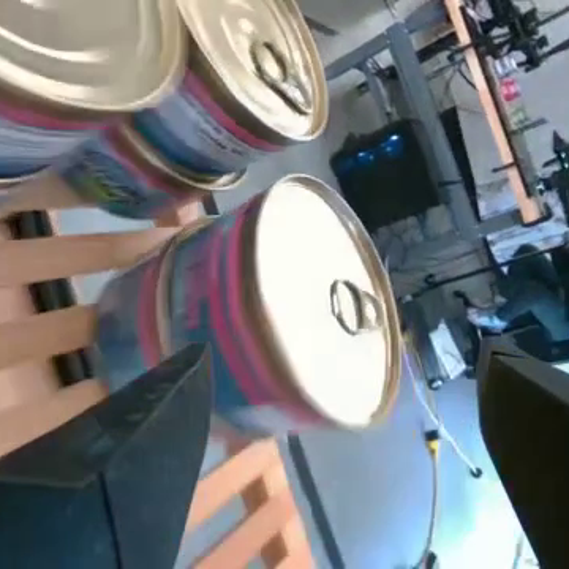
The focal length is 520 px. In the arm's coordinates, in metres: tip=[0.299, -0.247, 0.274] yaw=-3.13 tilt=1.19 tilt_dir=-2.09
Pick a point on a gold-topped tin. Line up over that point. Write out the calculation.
Gold-topped tin: at (302, 308)
Where the gripper would land: (245, 396)
Offset right in the picture ≈ 0.023 m
Offset up in the picture ≈ 0.035 m
Picture right, in the arm's axes = (cos(yaw), sin(yaw)) = (cos(-3.13), sin(-3.13)) = (-1.000, -0.012)
Picture up, in the arm's axes = (-sin(yaw), cos(yaw)) = (0.012, -1.000)
Move = offset right × picture right + offset up × picture up = 0.023 × (-1.000, -0.012) + 0.035 × (0.012, -1.000) = (-0.023, -0.035) m
New position = tip + move = (0.299, -0.247) + (-0.023, -0.035) = (0.276, -0.282) m
Distance to move = √((-0.023)² + (-0.035)²) = 0.042 m
Already lined up (within 0.02 m)? 0.042 ≥ 0.02, so no
